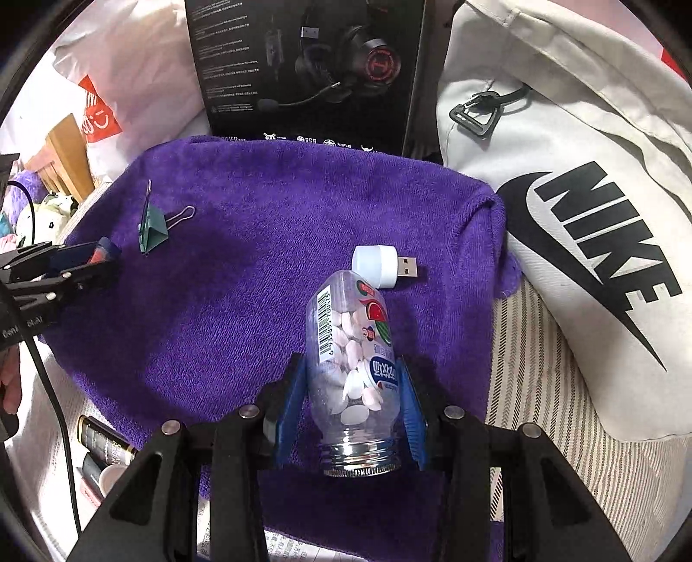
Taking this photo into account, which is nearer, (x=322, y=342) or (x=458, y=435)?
(x=458, y=435)

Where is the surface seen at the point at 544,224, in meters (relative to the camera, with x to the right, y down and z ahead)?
(0.107, -0.039, 0.115)

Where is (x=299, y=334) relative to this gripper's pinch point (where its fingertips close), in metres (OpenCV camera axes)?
(-0.027, -0.016, 0.004)

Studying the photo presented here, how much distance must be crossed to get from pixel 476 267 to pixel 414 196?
0.067m

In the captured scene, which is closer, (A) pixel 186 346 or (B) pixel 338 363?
(B) pixel 338 363

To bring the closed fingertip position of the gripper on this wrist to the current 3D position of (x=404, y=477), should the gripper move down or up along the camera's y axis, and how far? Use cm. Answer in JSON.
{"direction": "down", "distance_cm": 4.3}

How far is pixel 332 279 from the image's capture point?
0.112 metres

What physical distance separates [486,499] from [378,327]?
0.073 m

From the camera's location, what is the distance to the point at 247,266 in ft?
0.506

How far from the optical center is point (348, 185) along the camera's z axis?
17.5cm

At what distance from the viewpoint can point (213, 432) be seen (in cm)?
6.6

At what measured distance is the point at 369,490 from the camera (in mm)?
93

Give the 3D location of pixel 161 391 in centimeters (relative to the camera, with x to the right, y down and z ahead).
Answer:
(-10.6, 5.4, 11.3)

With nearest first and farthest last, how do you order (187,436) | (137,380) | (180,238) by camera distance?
(187,436) < (137,380) < (180,238)

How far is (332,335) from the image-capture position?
0.099m

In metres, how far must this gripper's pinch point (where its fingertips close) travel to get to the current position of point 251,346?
0.054

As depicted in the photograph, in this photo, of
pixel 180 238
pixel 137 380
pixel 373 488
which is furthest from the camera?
pixel 180 238

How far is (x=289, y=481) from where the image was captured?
0.313ft

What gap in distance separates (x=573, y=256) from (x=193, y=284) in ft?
0.730

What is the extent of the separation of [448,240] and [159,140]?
30.0 centimetres

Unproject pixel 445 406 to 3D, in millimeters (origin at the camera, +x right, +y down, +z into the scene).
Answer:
(31, 36, 78)

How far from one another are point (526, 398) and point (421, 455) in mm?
100

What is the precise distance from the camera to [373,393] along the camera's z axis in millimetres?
87

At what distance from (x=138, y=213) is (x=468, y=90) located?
0.297 meters

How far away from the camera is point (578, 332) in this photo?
0.114 m

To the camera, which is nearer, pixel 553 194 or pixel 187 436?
pixel 187 436

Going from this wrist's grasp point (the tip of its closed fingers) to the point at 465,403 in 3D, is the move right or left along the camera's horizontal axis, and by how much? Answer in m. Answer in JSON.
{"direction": "right", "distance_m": 0.043}
